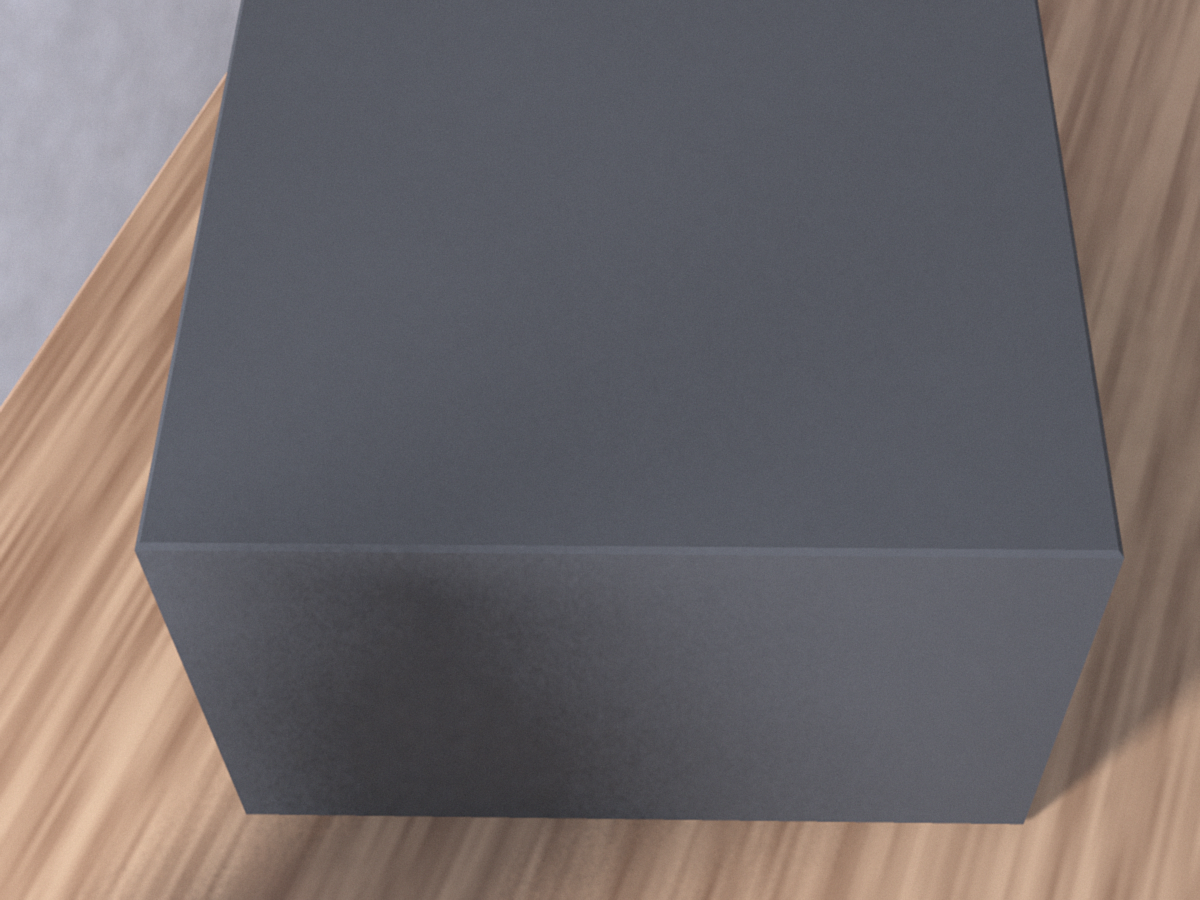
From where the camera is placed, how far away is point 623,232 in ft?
0.957

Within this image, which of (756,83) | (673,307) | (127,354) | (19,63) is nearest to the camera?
(673,307)

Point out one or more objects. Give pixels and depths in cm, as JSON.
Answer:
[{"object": "box", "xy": [634, 413], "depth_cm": 27.2}]

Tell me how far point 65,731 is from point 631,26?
16.0cm

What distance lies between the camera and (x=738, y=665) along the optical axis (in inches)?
11.20

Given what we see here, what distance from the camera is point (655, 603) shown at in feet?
0.886

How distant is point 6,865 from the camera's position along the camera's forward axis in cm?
32.9

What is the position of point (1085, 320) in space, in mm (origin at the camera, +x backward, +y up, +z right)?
(-280, 19, 71)

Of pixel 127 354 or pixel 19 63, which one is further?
pixel 19 63

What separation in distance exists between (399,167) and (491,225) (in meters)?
0.019

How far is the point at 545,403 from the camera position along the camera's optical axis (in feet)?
0.897

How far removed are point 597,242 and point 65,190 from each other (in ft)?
4.122

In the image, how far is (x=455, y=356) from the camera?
27.9 centimetres

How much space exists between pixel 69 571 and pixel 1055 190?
19.5 centimetres

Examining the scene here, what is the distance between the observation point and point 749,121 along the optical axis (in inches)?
11.99

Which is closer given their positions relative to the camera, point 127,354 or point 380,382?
point 380,382

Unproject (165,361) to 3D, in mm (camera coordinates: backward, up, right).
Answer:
(-392, 18, -89)

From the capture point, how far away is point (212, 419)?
0.273 meters
